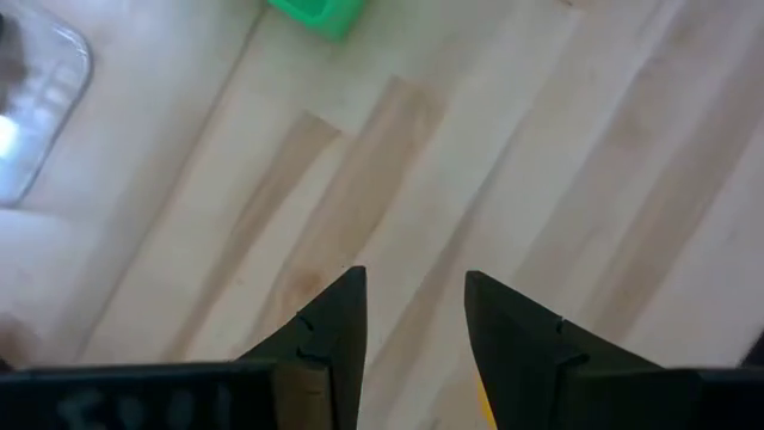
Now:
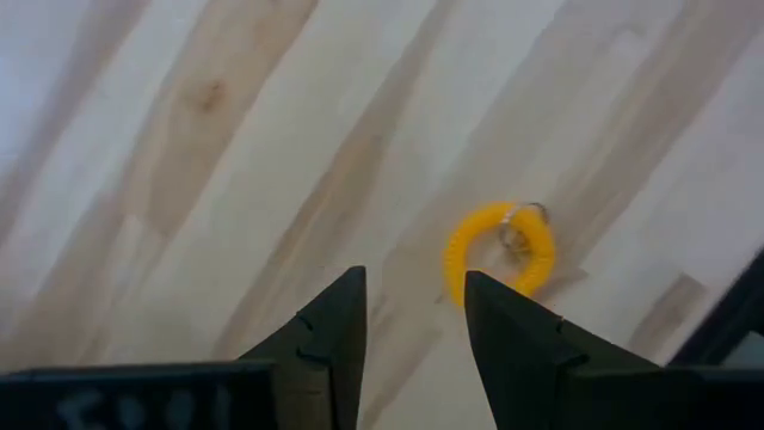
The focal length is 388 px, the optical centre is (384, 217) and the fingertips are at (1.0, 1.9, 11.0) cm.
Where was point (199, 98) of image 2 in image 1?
[305, 282]
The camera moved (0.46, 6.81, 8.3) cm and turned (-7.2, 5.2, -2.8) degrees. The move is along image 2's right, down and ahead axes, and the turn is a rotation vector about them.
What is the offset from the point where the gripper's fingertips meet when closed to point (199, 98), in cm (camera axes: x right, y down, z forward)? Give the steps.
Match in image 1: (305, 282)
Lens distortion: small
Without the rotation = (305, 282) rotated by (7.2, -5.2, 2.8) degrees = (267, 229)
Parallax in y = 229 − 98 = 131 px
Pixels from centre = 229 − 217 = 12 px
Depth = (focal length × move down − pixels from centre × move ahead) / parallax = (388 × 6.81 − 12 × 8.3) / 131 = (2642.28 − 99.6) / 131 = 2542.68 / 131 = 19.4 cm
Right of the camera = (x − centre x) × depth / focal length = (199 − 384) × 19.4 / 388 = -9.2 cm
Down from the camera = (y − centre y) × depth / focal length = (98 − 217) × 19.4 / 388 = -6.0 cm
From the fingertips = (right, down, depth) − fingertips = (-9.2, -6.0, 19.4) − (1.0, 1.9, 11.0) = (-10.2, -7.9, 8.4) cm
Would the fingertips close on that exact spot? no
